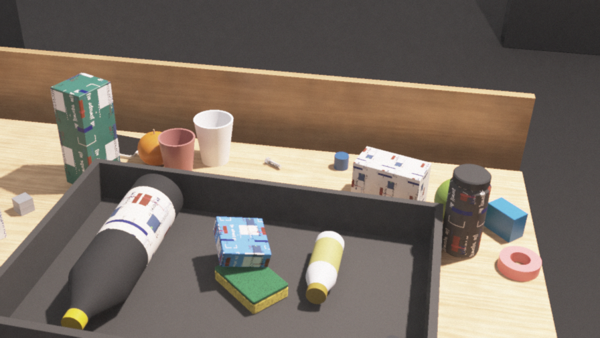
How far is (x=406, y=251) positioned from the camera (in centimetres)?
114.1

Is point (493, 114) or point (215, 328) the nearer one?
point (215, 328)

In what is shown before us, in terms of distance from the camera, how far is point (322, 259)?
3.431 feet

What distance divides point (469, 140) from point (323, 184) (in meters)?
0.338

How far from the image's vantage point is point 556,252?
2.191 m

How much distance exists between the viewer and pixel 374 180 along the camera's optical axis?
4.010 ft

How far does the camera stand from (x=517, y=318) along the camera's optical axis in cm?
101.9

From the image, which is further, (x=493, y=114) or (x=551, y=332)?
(x=493, y=114)

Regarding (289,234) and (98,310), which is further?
(289,234)

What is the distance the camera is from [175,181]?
3.937 feet

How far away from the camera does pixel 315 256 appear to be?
1057mm

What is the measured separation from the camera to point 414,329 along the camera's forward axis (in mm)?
990

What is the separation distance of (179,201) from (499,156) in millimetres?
676

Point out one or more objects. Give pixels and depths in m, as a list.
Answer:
- box [85, 123]: 1.194 m
- sponge [252, 286]: 1.022 m

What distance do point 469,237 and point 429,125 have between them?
37.8 centimetres

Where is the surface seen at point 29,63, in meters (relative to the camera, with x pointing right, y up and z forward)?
(-0.580, 0.226, 1.502)

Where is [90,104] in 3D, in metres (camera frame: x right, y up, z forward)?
(-0.356, 0.110, 1.192)

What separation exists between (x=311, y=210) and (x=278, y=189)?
2.61 inches
